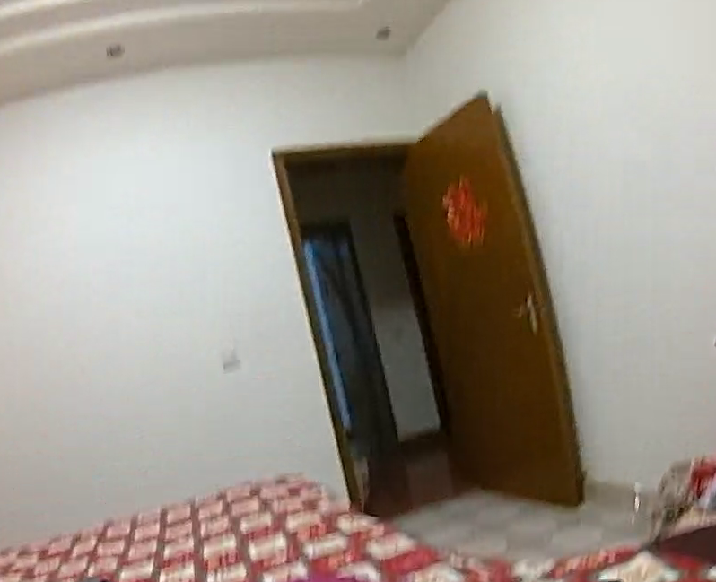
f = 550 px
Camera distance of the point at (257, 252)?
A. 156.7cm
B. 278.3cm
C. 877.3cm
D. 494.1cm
B
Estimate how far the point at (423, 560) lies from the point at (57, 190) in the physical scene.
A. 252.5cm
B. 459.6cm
A
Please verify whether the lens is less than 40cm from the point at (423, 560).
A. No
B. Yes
A
